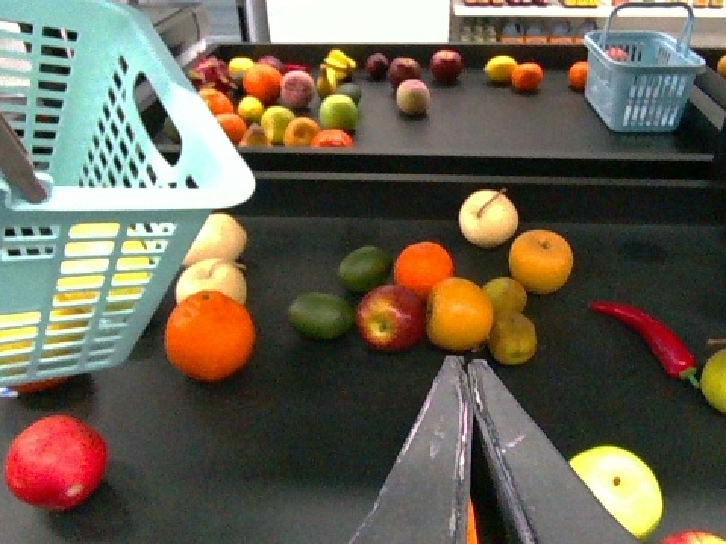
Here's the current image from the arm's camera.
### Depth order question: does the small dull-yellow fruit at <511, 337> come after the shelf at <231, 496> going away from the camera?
yes

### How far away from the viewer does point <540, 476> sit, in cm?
7.1 cm

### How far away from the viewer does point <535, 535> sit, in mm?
63 mm

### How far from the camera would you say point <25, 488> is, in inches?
21.0 in

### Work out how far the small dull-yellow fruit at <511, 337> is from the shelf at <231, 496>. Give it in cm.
33.3 cm

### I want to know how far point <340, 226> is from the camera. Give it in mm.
949 mm

